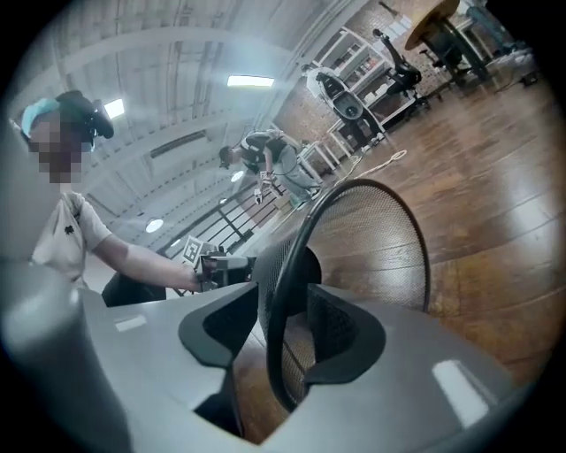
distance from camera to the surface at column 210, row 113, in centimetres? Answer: 232.5 cm
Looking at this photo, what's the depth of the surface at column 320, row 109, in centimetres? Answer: 277.7 cm
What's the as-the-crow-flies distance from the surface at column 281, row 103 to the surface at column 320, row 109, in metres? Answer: 1.193 m
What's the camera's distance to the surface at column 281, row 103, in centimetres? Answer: 311.0 cm
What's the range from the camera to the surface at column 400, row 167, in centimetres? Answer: 51.7 cm
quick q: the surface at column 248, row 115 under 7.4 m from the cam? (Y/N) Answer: Y
